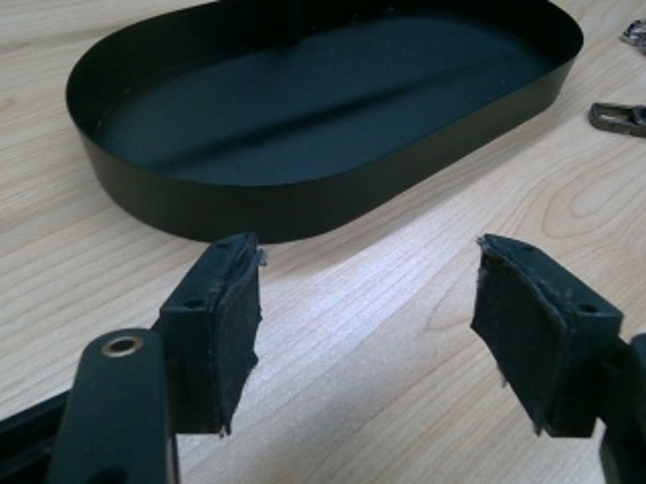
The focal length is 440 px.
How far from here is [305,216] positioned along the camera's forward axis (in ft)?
0.55

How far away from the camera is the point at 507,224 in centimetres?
18.8

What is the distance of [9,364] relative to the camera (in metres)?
0.13

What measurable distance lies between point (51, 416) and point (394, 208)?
0.15 m

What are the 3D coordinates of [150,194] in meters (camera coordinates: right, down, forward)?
(-0.062, -0.017, 0.158)

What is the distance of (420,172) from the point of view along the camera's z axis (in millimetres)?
196

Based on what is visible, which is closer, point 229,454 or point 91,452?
point 91,452

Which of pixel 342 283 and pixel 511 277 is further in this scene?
pixel 342 283

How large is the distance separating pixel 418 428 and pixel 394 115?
16.4 centimetres

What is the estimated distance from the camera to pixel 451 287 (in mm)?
164

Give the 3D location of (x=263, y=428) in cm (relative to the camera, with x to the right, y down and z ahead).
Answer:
(-1.7, 5.4, 12.5)

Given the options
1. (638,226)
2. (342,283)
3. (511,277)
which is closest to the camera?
(511,277)

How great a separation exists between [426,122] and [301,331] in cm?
14.3

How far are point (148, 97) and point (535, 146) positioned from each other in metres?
0.21

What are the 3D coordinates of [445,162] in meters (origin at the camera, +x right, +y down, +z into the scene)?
(0.058, -0.038, 0.206)

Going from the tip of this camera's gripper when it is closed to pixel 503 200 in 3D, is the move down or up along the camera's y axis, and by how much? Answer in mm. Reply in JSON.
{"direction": "up", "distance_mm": 25}

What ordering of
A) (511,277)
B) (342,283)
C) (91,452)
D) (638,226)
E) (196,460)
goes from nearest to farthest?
(91,452)
(511,277)
(196,460)
(342,283)
(638,226)

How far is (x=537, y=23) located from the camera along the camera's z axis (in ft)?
0.95

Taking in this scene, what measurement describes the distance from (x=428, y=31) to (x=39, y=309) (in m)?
0.30

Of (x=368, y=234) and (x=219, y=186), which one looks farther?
(x=368, y=234)

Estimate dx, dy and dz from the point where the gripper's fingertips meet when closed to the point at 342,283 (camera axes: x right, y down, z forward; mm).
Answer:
(-4, 9, 49)

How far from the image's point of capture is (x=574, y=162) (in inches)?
8.73

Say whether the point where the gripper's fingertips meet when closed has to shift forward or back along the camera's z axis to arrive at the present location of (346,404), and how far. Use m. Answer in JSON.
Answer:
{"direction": "forward", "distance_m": 0.019}

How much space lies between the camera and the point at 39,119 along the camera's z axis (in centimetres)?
21.5

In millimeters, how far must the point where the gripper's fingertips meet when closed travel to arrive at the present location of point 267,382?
51

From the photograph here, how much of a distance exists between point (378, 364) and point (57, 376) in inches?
3.87

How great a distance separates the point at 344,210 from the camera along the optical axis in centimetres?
17.5
